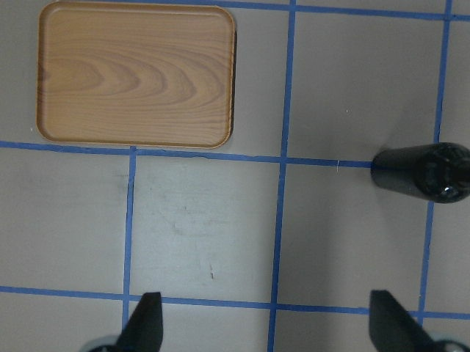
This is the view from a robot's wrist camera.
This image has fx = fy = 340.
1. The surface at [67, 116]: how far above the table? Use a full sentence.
Relative to the table, the height of the surface at [67, 116] is 0.0 cm.
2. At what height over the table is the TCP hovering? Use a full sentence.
The fingertips are 38.5 cm off the table.
